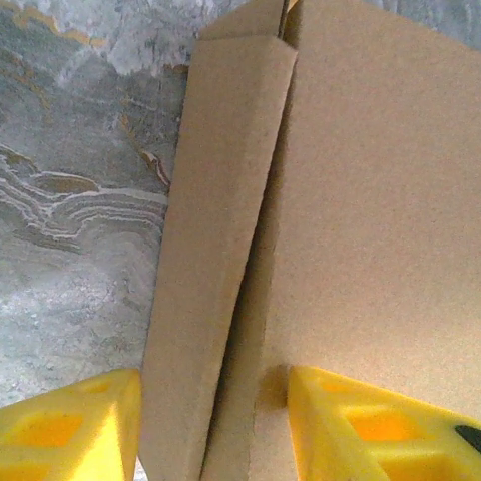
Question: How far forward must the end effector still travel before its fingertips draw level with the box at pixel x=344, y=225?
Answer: 13 millimeters

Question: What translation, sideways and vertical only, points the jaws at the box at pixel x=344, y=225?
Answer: right: 29 millimeters / up: 36 millimeters

